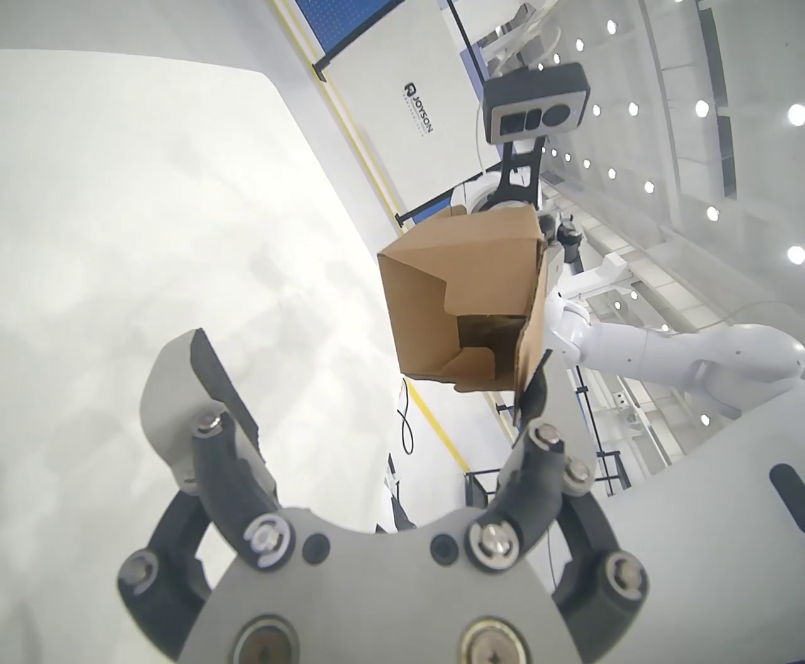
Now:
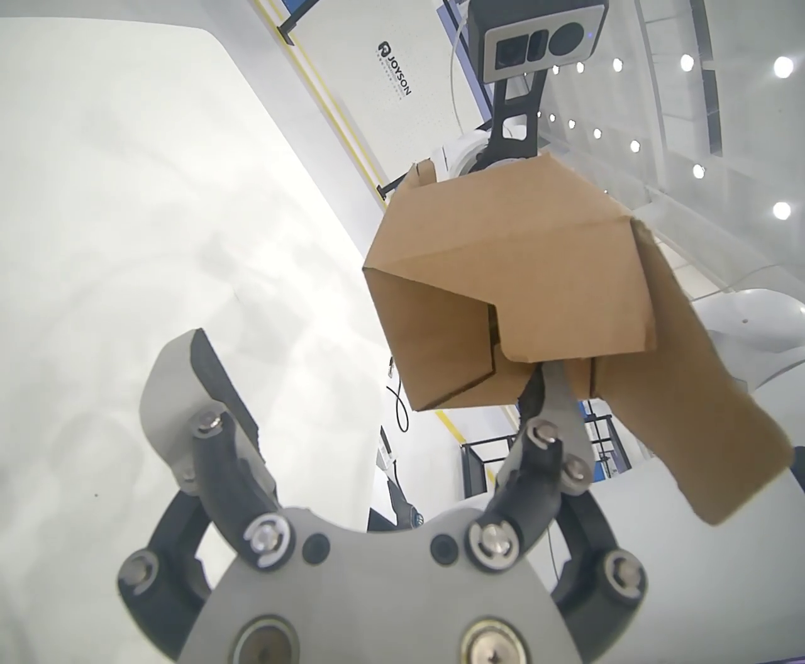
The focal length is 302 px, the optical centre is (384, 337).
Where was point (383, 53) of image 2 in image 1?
[409, 93]
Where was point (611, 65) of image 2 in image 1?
[627, 108]
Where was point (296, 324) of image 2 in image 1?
[323, 331]
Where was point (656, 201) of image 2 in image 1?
[670, 241]
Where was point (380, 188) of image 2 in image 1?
[398, 216]
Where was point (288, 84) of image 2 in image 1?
[320, 117]
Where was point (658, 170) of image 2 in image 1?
[671, 210]
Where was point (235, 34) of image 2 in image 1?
[274, 69]
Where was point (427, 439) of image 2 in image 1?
[431, 464]
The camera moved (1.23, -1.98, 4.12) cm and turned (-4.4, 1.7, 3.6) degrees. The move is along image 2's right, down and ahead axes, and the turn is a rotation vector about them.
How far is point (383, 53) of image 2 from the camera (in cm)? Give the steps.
Match in image 1: (409, 93)
Lens distortion: too large to triangulate
Depth by eye ≈ 221.8 cm
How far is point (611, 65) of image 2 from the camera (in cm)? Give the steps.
Match in image 1: (627, 108)
Lens distortion: too large to triangulate
Depth by eye ≈ 410.4 cm
